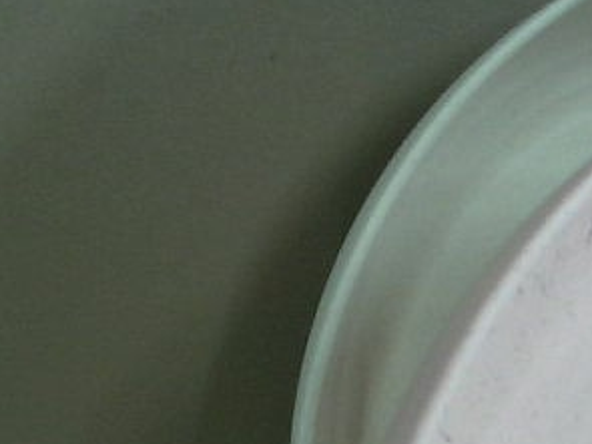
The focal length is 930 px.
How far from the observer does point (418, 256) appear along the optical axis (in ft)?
0.665

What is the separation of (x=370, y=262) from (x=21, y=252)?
7.0cm

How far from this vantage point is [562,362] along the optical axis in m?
0.189

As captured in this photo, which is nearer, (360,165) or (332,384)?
(332,384)

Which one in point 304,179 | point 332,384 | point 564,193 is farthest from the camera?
point 304,179

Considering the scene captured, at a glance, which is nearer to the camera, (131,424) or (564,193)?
(564,193)

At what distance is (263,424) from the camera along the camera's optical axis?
8.56 inches

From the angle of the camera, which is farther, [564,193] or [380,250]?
[380,250]

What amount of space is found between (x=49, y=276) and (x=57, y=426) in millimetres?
33

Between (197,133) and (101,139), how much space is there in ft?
0.067

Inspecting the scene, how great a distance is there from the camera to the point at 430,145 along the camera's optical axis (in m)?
0.188

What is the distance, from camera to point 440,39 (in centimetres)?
21.7

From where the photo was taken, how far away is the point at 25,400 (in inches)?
7.58

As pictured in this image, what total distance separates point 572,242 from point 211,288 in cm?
7.6

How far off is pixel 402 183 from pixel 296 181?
0.030 meters

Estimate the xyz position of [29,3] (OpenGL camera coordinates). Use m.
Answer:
(-0.051, 0.042, -0.178)

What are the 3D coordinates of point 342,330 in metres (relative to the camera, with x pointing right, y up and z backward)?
(0.009, -0.022, -0.186)

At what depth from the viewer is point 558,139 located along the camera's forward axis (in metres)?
0.218

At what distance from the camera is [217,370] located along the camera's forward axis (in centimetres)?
21.0

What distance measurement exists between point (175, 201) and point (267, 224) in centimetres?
2.2

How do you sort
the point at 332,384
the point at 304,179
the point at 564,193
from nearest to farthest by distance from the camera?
the point at 564,193 < the point at 332,384 < the point at 304,179

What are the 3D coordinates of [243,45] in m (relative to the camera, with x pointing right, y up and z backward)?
(-0.011, 0.037, -0.198)

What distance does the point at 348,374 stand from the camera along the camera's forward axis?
194 millimetres
